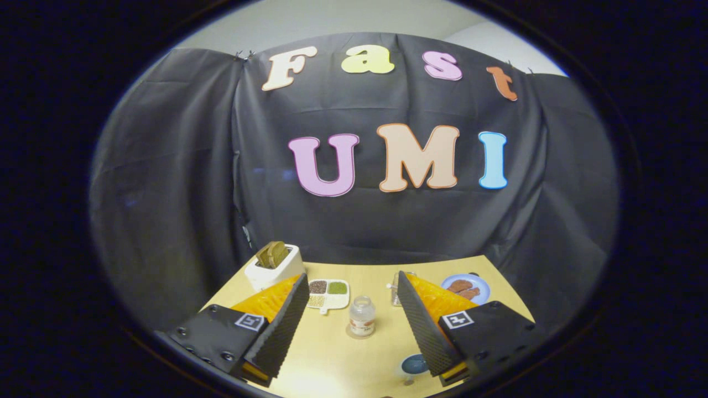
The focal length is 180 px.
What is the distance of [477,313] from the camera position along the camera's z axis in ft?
0.204

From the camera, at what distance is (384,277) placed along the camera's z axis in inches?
24.34

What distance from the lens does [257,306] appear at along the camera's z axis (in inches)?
3.17

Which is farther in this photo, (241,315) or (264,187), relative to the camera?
(264,187)

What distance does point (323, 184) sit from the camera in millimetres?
737

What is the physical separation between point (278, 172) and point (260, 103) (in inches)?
16.62

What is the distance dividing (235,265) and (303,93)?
1025 millimetres

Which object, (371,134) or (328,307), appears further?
(371,134)

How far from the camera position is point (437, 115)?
23.74 inches

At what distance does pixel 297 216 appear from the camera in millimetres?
796

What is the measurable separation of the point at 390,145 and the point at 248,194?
27.80 inches

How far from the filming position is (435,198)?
715 mm

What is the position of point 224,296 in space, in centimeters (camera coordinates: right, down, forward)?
(-47.9, 37.3, 43.3)

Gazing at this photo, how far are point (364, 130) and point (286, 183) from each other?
423 mm

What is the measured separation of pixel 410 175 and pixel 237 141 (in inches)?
33.39

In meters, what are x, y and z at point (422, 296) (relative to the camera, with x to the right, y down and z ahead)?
(0.042, 0.068, 0.100)

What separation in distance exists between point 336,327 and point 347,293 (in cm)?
14.7

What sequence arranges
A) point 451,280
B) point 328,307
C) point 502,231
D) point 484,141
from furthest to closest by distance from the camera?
1. point 502,231
2. point 484,141
3. point 451,280
4. point 328,307

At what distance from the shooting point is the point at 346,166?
70.4 centimetres

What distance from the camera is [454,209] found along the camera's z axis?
721 millimetres

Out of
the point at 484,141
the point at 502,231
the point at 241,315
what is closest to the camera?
the point at 241,315

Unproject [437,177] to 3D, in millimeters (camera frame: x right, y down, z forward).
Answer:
(325, -135, 684)

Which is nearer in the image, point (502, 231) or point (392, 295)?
point (392, 295)
